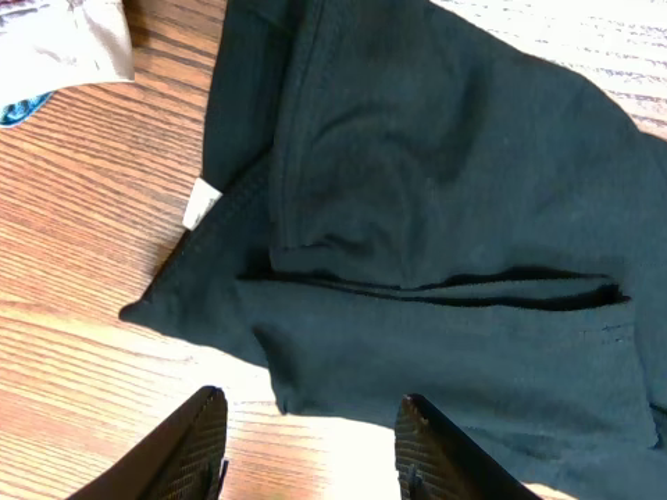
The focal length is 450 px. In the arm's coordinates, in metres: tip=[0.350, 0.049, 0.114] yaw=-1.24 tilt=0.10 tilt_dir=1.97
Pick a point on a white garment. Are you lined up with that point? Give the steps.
White garment: pixel (39, 46)
Spot straight below the gripper: (338, 215)
Offset right in the picture ≈ -0.101 m
Offset up in the picture ≈ 0.066 m
Picture right, in the arm's axes = (cos(yaw), sin(yaw)) = (cos(-1.24), sin(-1.24)) = (0.325, -0.946)
Picture up, in the arm's axes = (-sin(yaw), cos(yaw)) = (0.946, 0.325)
Move = offset right × picture right + offset up × picture up = -0.101 × (0.325, -0.946) + 0.066 × (0.946, 0.325) = (0.030, 0.117) m
New position = tip + move = (0.350, 0.049) + (0.030, 0.117) = (0.380, 0.166) m
Length of the move = √(0.030² + 0.117²) = 0.121 m
Lined up (within 0.02 m)? 0.121 ≥ 0.02, so no
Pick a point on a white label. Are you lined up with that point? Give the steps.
White label: pixel (206, 195)
Spot straight below the gripper: (338, 215)
Offset right in the picture ≈ -0.061 m
Offset up in the picture ≈ 0.004 m
Picture right, in the arm's axes = (cos(yaw), sin(yaw)) = (cos(-1.24), sin(-1.24)) = (0.325, -0.946)
Picture up, in the arm's axes = (-sin(yaw), cos(yaw)) = (0.946, 0.325)
Move = offset right × picture right + offset up × picture up = -0.061 × (0.325, -0.946) + 0.004 × (0.946, 0.325) = (-0.016, 0.059) m
New position = tip + move = (0.350, 0.049) + (-0.016, 0.059) = (0.334, 0.108) m
Length of the move = √((-0.016)² + 0.059²) = 0.061 m
Lined up (within 0.02 m)? 0.061 ≥ 0.02, so no
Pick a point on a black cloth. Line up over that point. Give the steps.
Black cloth: pixel (462, 247)
Spot straight below the gripper: (338, 215)
Offset right in the picture ≈ 0.053 m
Offset up in the picture ≈ -0.012 m
Picture right, in the arm's axes = (cos(yaw), sin(yaw)) = (cos(-1.24), sin(-1.24)) = (0.325, -0.946)
Picture up, in the arm's axes = (-sin(yaw), cos(yaw)) = (0.946, 0.325)
Move = offset right × picture right + offset up × picture up = 0.053 × (0.325, -0.946) + (-0.012) × (0.946, 0.325) = (0.006, -0.054) m
New position = tip + move = (0.350, 0.049) + (0.006, -0.054) = (0.356, -0.005) m
Length of the move = √(0.006² + (-0.054)²) = 0.054 m
Lined up before the move (within 0.02 m)? 0.054 ≥ 0.02, so no
